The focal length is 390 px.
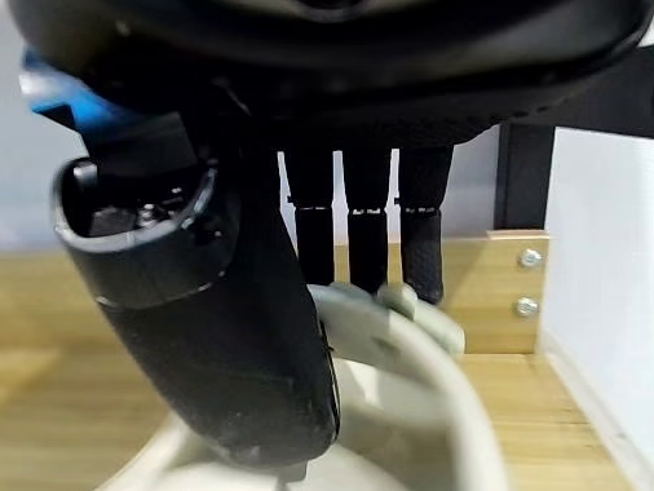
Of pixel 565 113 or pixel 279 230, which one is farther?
pixel 565 113

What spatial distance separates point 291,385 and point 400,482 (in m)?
0.070

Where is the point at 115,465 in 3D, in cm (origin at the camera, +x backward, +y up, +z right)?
(-22.7, -13.0, -12.5)

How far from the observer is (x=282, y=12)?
0.151 feet

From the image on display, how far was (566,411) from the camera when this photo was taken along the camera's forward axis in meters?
0.237

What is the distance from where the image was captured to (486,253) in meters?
0.254

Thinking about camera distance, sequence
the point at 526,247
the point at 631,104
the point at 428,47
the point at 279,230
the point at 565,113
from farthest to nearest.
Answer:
the point at 526,247 → the point at 565,113 → the point at 631,104 → the point at 279,230 → the point at 428,47

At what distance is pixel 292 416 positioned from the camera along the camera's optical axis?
0.079 meters

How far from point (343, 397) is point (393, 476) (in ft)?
0.091

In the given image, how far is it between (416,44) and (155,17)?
0.100 feet

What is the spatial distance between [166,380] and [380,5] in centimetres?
6.7

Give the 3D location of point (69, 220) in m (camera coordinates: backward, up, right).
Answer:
(-0.056, 0.004, -0.037)

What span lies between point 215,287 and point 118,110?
0.094ft

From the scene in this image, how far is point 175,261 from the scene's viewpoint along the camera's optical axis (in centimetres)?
5.6

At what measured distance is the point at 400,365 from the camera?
4.62 inches

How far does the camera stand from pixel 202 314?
2.45 inches

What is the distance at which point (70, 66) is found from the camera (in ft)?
0.172

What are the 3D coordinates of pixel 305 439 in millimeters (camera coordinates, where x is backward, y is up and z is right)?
(-84, -42, -5)

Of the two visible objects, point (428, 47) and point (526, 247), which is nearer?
point (428, 47)

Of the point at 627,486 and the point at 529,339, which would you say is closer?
the point at 627,486

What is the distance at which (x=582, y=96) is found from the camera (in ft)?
0.418

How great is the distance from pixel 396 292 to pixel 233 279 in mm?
63

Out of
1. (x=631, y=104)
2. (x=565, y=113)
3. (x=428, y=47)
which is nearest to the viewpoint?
(x=428, y=47)
